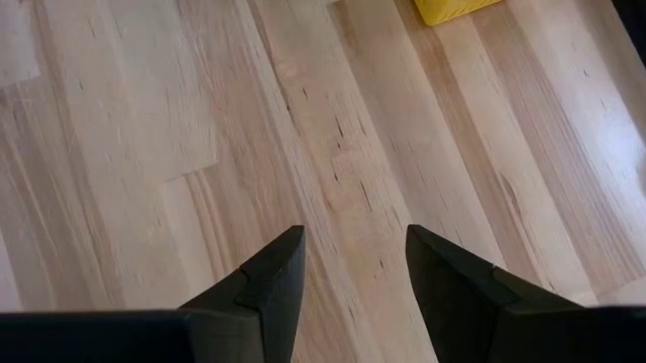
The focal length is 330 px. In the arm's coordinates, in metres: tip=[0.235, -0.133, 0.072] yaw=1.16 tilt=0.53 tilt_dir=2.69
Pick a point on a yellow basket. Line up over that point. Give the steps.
Yellow basket: at (436, 16)
Where the gripper would land: (344, 237)
Error right in the image ≈ 0.055 m
Error up in the image ≈ 0.133 m
Image right, in the arm's axes = (cos(yaw), sin(yaw)) = (cos(1.16), sin(1.16)) = (0.399, 0.917)
Image up, in the arm's axes = (-sin(yaw), cos(yaw)) = (-0.917, 0.399)
Move = error right * image right + error up * image up = 0.055 * (0.399, 0.917) + 0.133 * (-0.917, 0.399) = (-0.100, 0.104) m
Goal = tip + move = (0.235, -0.133) + (-0.100, 0.104) = (0.135, -0.029) m
Length of the move = sqrt((-0.100)^2 + 0.104^2) = 0.144 m
Lined up before moving (within 0.02 m)? 0.144 >= 0.02, so no
